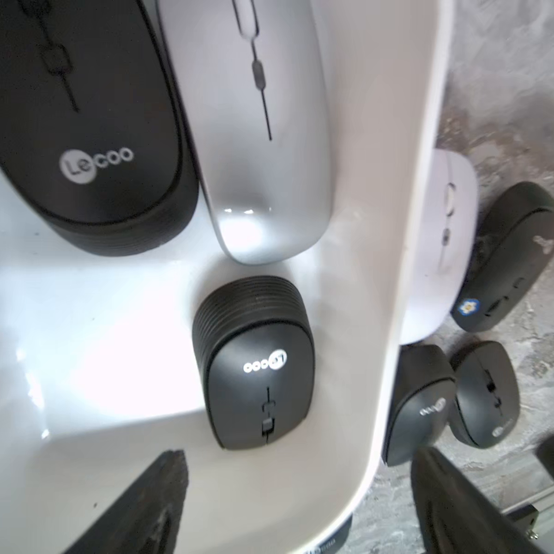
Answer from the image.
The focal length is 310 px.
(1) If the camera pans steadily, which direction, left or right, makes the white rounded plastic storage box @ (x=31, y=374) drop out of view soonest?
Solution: right
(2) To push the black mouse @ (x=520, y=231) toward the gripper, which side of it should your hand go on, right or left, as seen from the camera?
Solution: right
